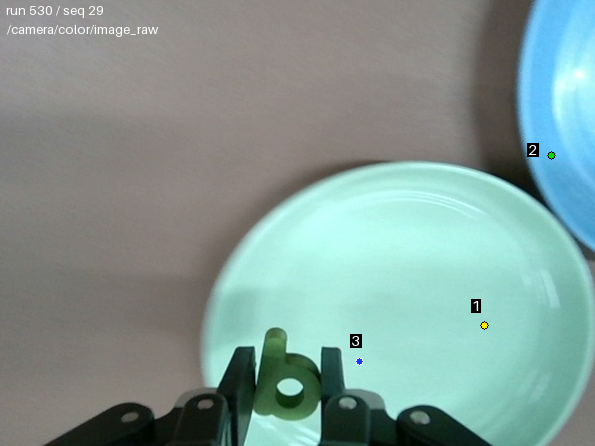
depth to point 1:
22.8 centimetres
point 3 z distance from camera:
23.4 centimetres
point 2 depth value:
19.8 centimetres
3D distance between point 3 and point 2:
14.6 centimetres
